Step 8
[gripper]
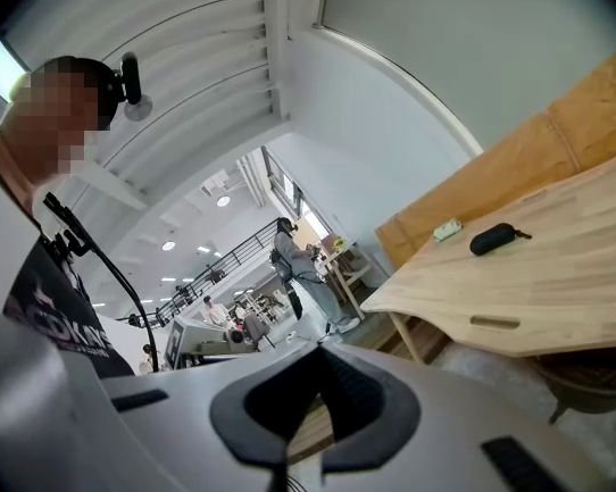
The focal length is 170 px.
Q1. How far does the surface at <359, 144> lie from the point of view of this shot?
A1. Approx. 4.1 feet.

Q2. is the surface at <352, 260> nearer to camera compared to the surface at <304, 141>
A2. No.

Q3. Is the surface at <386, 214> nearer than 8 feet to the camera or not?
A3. Yes.

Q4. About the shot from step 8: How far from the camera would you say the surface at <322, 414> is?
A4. Approx. 3.0 feet.

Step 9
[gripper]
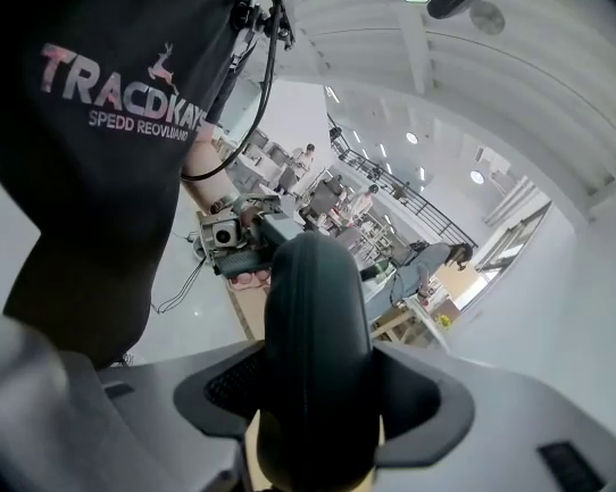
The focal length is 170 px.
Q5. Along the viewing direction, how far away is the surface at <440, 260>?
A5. Approx. 4.2 feet.

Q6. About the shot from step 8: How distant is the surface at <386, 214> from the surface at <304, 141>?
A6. Approx. 4.4 feet.

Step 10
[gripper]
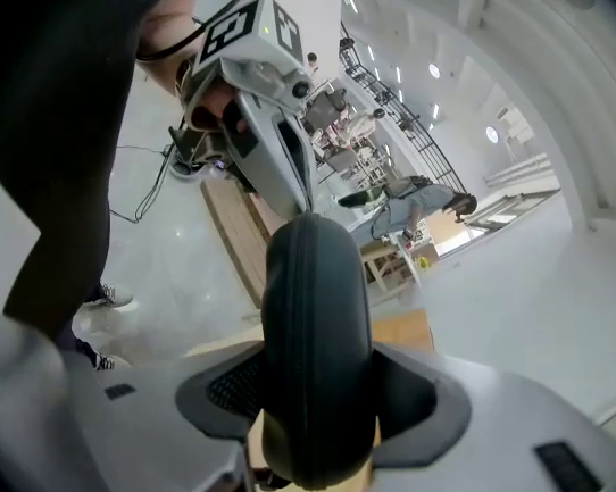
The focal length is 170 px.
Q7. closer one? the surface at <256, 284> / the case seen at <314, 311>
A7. The case seen at <314, 311>.

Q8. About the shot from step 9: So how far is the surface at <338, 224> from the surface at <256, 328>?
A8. Approx. 6.2 feet.

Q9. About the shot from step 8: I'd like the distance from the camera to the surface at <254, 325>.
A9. Approx. 7.4 feet.

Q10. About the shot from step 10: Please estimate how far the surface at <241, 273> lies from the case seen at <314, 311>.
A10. Approx. 4.0 feet.

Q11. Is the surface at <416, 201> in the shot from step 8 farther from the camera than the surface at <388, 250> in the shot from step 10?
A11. No.

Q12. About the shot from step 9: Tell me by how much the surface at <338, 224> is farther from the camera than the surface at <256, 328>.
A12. Approx. 4.5 feet.

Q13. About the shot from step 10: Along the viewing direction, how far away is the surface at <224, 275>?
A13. Approx. 3.7 feet.

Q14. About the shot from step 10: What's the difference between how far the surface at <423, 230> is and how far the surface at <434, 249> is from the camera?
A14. Approx. 2.2 feet.

